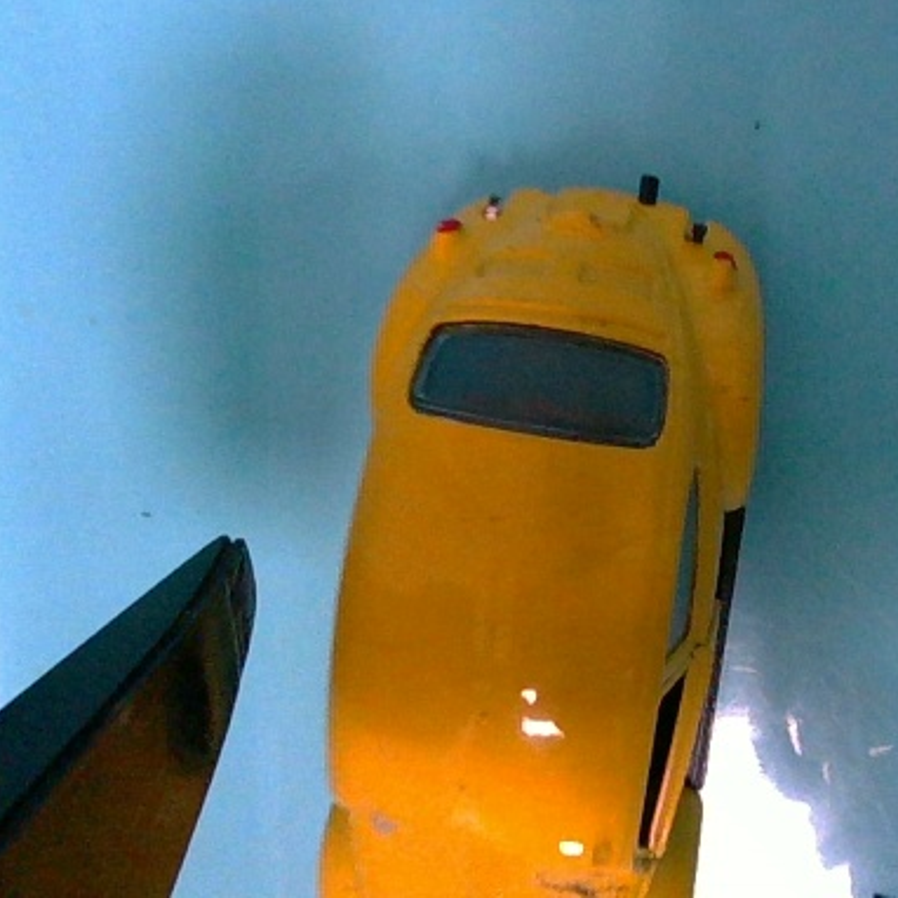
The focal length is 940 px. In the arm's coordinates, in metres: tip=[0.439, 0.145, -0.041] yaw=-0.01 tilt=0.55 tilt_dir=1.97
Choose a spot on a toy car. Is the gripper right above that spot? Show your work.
Toy car: pixel (548, 515)
Spot straight below the gripper: (622, 544)
Gap right in the image ≈ -0.004 m
Gap up in the image ≈ 0.005 m
Image right, in the arm's axes = (cos(yaw), sin(yaw)) = (cos(-0.01), sin(-0.01)) = (1.000, -0.010)
Image up, in the arm's axes = (-sin(yaw), cos(yaw)) = (0.010, 1.000)
Move = gap right · image right + gap up · image up = -0.004 · (1.000, -0.010) + 0.005 · (0.010, 1.000) = (-0.004, 0.005) m
Goal = tip + move = (0.439, 0.145) + (-0.004, 0.005) = (0.435, 0.150) m
Length of the move = √((-0.004)² + 0.005²) = 0.006 m
Lined up (within 0.02 m)? 0.006 < 0.02, so yes
